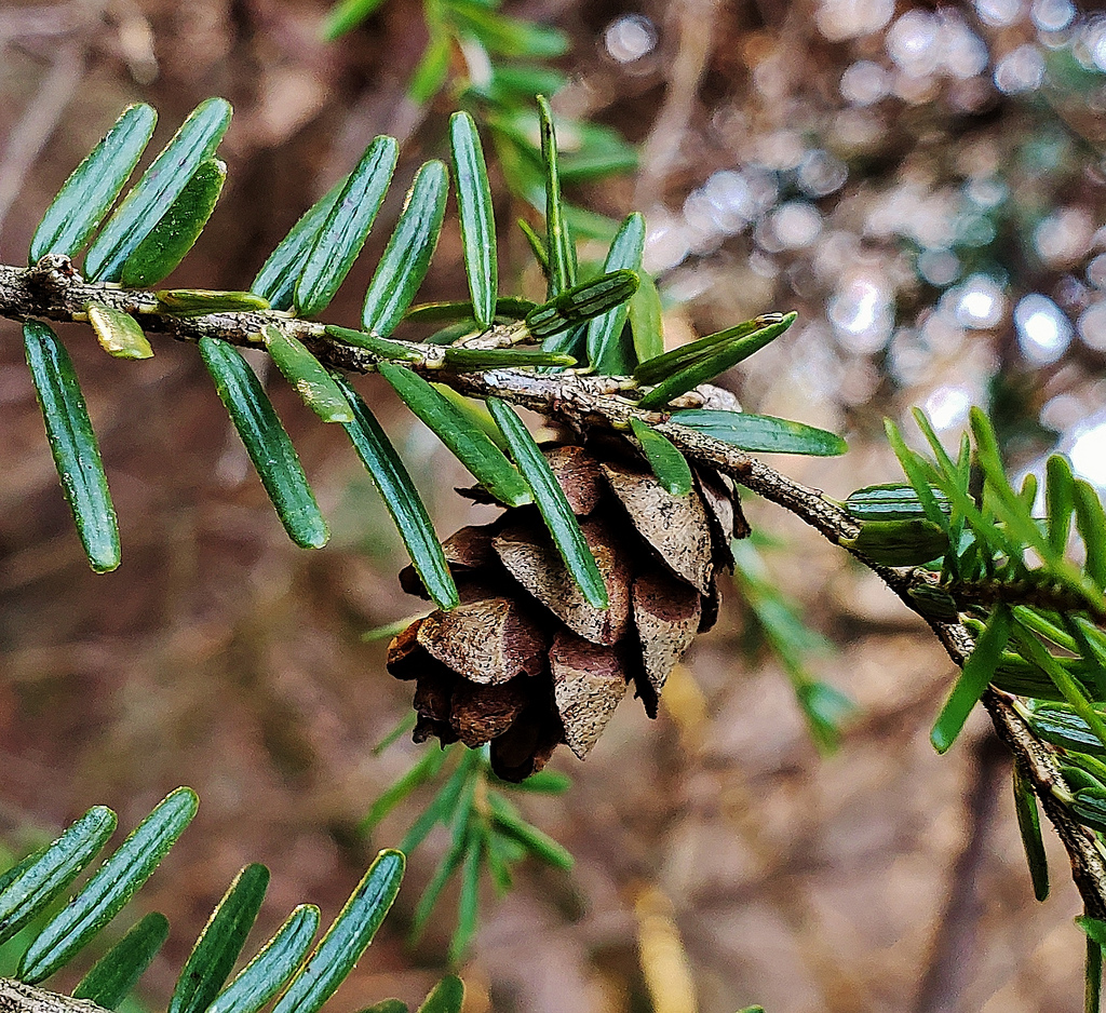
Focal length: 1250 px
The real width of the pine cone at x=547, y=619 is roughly 1.4 cm.
